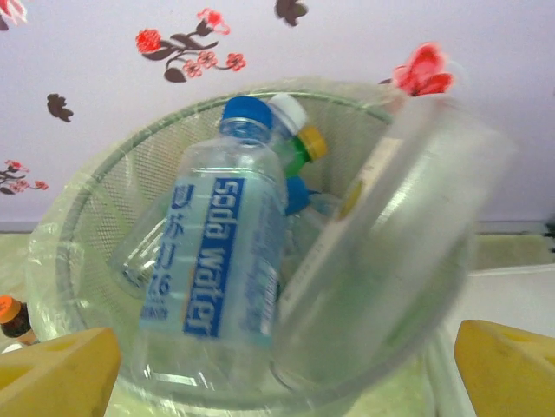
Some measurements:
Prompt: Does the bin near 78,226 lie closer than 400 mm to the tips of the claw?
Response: Yep.

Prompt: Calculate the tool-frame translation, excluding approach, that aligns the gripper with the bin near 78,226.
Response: Left 137 mm, down 32 mm.

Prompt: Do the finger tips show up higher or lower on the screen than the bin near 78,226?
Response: Lower.

